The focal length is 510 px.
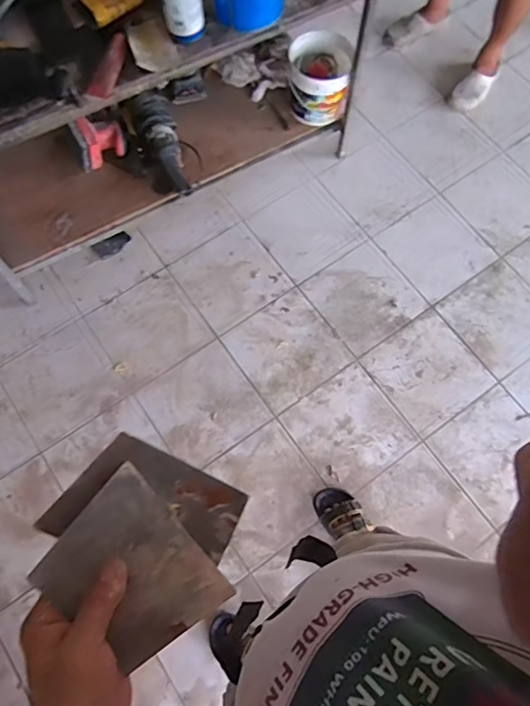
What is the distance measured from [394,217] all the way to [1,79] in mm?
1133

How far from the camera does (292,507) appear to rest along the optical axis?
1.353 m

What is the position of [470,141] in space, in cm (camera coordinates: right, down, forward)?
(69.6, -71.8, 172.2)

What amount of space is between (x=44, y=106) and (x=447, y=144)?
4.211ft

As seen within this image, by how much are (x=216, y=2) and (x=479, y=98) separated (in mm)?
1061

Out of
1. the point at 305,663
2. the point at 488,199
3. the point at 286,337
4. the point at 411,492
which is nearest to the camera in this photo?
the point at 305,663

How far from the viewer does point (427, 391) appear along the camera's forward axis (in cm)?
144.9

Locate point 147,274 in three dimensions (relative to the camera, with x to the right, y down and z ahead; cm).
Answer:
(-36.3, -24.2, 157.4)

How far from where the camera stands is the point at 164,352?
1.488 meters

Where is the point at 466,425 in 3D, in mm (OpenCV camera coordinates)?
(563, 203, 1420)

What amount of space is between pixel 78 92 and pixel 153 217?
58.0cm

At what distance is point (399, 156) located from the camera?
5.604 feet

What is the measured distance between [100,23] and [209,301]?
740 millimetres

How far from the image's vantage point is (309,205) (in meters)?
1.644

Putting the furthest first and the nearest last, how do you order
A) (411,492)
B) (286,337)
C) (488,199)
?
(488,199)
(286,337)
(411,492)

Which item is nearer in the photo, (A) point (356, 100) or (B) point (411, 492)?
(B) point (411, 492)

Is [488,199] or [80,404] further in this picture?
[488,199]

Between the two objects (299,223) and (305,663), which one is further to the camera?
(299,223)

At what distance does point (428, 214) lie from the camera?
1.633 m

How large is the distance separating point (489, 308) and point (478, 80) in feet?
2.613

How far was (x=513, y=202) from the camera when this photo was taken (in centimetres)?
164.1

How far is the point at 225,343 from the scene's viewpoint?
1.500m

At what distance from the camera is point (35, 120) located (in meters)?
1.050
